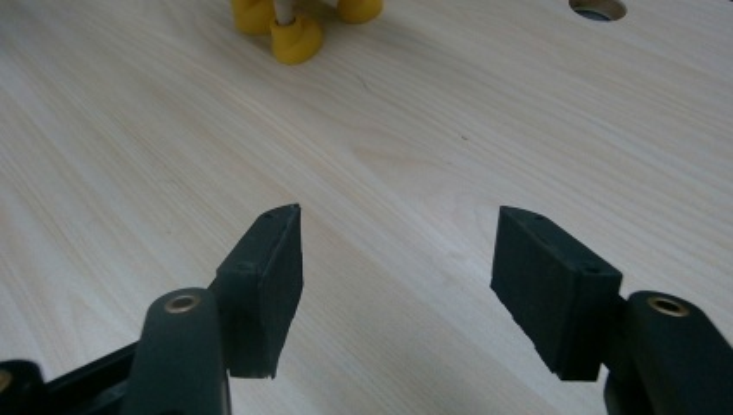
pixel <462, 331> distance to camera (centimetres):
18.8
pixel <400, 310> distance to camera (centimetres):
19.4
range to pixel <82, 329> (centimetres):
19.1
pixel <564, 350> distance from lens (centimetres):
7.4
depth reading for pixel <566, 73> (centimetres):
29.3
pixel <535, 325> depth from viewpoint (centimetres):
8.3
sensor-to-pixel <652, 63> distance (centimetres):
29.9
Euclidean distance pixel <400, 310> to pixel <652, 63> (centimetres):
29.1
